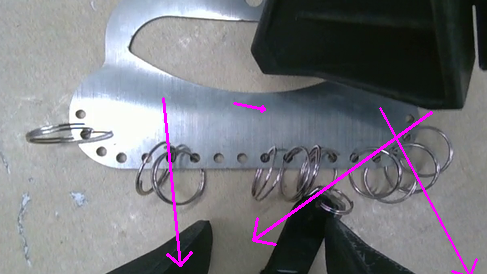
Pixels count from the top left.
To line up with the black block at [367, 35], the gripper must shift right.
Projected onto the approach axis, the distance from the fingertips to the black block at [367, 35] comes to 0.015 m.
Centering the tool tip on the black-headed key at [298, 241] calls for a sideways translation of 0.013 m right.
